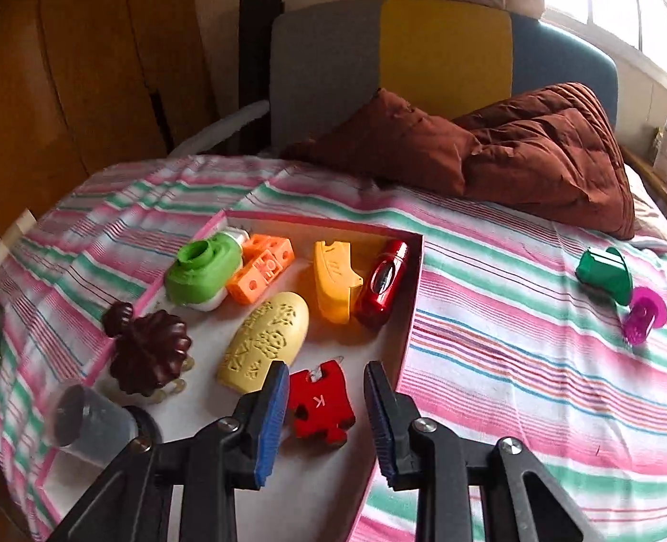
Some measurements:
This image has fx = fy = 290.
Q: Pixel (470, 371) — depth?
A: Pixel (470, 371) sits about 6.7 inches away.
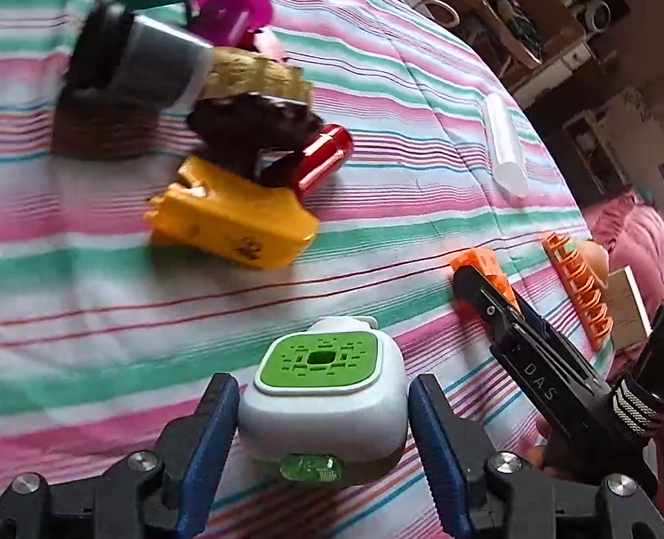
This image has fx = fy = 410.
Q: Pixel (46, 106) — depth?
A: Pixel (46, 106) sits about 5.8 inches away.
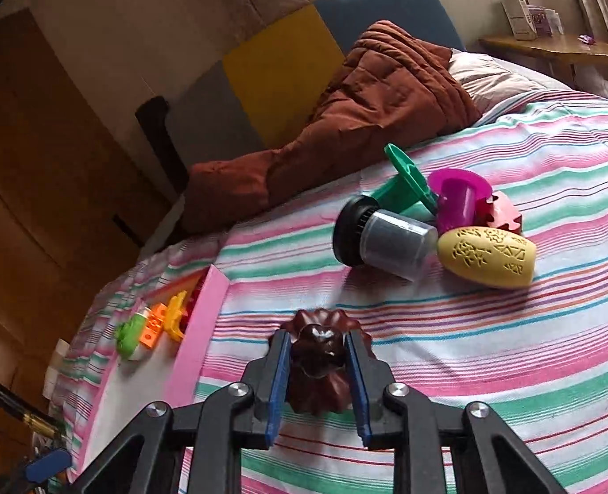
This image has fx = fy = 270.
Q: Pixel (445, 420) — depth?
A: Pixel (445, 420) sits about 2.3 inches away.
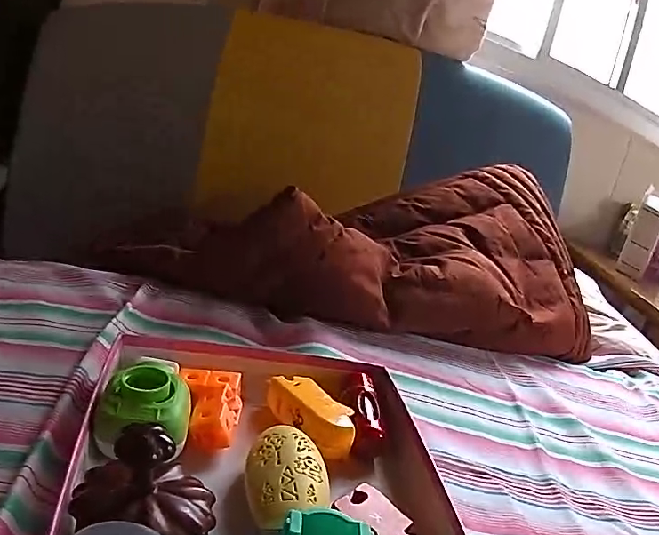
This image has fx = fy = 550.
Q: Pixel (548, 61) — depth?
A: Pixel (548, 61) sits about 54.4 inches away.
